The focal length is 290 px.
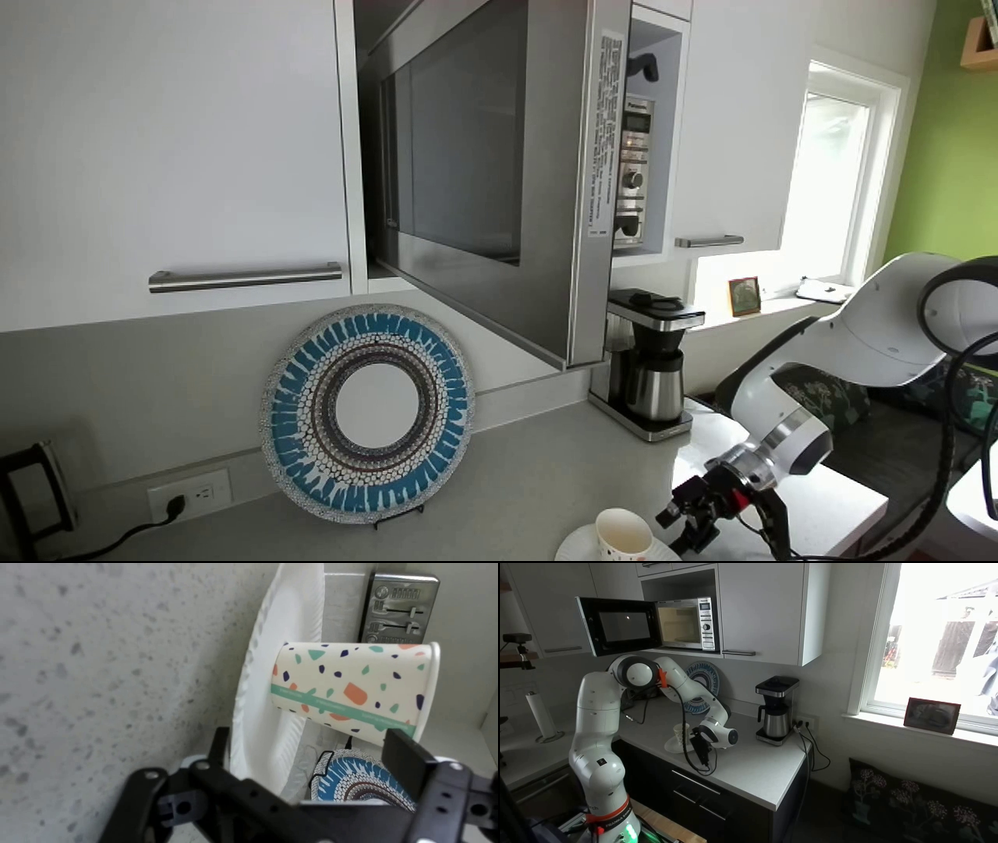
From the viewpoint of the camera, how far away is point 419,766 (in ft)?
0.42

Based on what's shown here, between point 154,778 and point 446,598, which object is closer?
point 154,778

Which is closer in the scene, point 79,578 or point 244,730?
point 79,578

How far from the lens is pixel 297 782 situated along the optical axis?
0.45m

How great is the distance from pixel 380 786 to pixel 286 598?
633mm

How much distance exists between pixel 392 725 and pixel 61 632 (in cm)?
17.5

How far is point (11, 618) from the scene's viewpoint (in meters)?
0.06

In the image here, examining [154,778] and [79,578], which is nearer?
[79,578]

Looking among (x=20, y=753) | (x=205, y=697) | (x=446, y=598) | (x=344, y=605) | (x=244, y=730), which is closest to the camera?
(x=20, y=753)

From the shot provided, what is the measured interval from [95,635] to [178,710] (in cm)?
5.0

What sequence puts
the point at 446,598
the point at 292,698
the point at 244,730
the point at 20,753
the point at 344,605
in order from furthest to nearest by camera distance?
the point at 446,598, the point at 344,605, the point at 292,698, the point at 244,730, the point at 20,753

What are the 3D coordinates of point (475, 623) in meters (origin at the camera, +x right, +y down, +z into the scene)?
(0.816, -0.294, 1.040)

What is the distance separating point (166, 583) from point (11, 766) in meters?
0.07

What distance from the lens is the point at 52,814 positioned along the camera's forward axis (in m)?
0.08

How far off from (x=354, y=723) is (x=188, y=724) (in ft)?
0.39

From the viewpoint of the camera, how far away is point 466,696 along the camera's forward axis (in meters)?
1.14

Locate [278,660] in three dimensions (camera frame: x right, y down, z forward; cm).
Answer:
(2.2, -3.4, 22.6)

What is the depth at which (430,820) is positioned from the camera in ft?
0.26

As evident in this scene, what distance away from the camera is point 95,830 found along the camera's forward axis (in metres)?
0.10

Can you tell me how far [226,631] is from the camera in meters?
0.15

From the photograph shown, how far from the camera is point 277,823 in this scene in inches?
3.05

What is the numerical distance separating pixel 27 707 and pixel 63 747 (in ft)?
0.05

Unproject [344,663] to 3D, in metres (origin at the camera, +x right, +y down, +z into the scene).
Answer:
(0.063, -0.027, 0.194)
